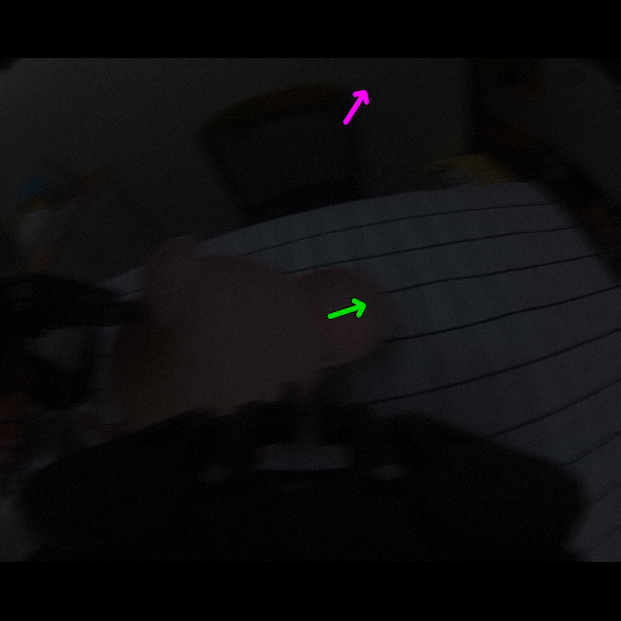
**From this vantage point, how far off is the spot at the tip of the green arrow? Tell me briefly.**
Estimated at 0.168 m.

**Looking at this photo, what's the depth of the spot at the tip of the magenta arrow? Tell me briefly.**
0.653 m.

